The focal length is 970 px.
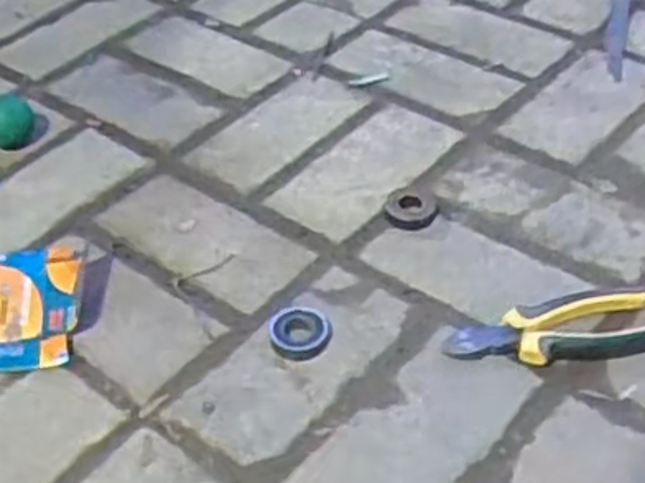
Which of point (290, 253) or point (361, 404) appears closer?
point (361, 404)

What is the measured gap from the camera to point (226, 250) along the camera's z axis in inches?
30.58

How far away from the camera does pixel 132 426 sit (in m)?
0.648

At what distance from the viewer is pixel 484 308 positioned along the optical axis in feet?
2.389

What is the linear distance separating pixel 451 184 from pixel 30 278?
35.2cm

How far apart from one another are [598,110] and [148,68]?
0.436 m

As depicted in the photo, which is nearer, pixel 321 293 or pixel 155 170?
pixel 321 293

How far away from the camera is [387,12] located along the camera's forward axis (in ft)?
3.374

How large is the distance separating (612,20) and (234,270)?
0.507m

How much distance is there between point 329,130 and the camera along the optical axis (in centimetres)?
88.9

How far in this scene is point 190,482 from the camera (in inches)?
24.05

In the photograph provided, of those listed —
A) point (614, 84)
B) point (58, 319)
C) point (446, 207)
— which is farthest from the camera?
point (614, 84)

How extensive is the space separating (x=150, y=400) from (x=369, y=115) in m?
0.362

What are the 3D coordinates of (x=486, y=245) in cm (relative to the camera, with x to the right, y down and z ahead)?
(12.8, 0.3, 76.8)

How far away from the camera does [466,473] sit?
2.029ft

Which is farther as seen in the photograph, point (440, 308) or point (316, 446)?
point (440, 308)

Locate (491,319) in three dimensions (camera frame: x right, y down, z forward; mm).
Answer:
(125, 58, 724)

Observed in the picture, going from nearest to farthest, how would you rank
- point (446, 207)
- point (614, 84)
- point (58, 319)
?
point (58, 319) < point (446, 207) < point (614, 84)

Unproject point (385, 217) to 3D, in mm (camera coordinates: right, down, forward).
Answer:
(51, -19, 790)

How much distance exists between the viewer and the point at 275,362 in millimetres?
685

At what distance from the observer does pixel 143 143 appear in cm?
88.7

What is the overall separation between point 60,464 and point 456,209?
1.232 ft

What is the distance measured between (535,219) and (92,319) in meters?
0.359
